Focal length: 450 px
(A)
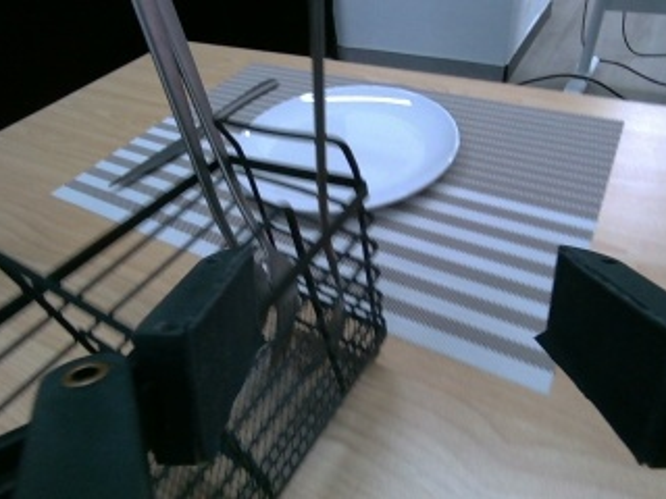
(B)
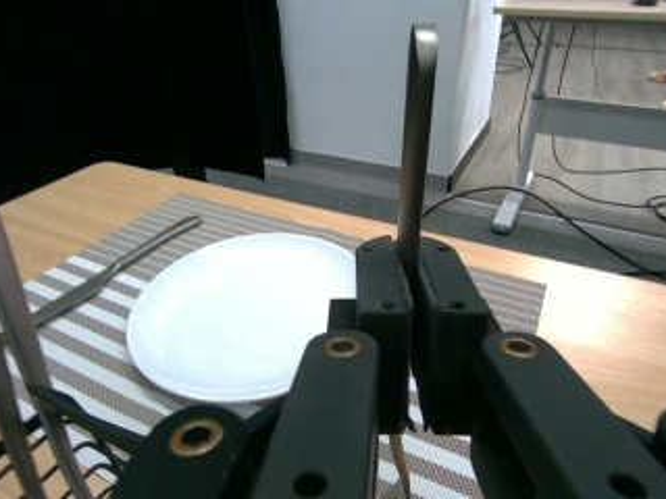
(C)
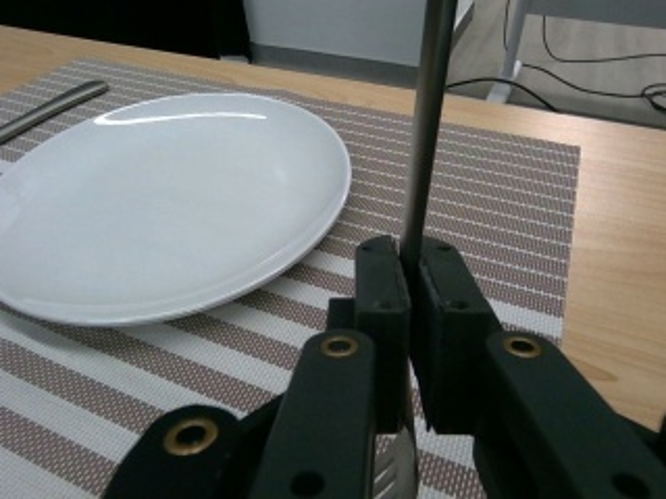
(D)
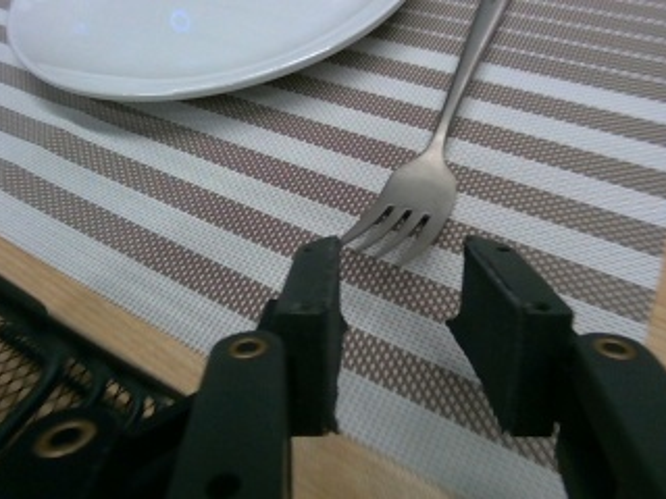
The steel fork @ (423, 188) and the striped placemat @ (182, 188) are 0.086 m apart.
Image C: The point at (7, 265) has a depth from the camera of 0.227 m.
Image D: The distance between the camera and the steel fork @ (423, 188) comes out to 0.145 m.
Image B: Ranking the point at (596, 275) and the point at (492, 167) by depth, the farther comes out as the point at (492, 167).
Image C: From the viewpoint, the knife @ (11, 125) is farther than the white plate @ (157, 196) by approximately 0.066 m.
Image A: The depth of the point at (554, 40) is 1.937 m.
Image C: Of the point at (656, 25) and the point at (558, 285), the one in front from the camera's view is the point at (558, 285).
